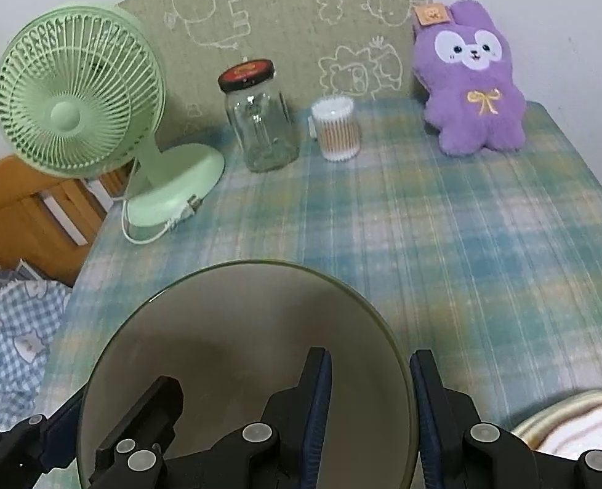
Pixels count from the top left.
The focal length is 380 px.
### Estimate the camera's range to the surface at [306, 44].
Approximately 0.505 m.

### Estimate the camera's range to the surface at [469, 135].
Approximately 0.420 m.

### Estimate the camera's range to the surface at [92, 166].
Approximately 0.395 m.

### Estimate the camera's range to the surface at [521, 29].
Approximately 0.433 m.

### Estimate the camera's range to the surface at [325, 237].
Approximately 0.406 m.

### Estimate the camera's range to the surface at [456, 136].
Approximately 0.428 m.

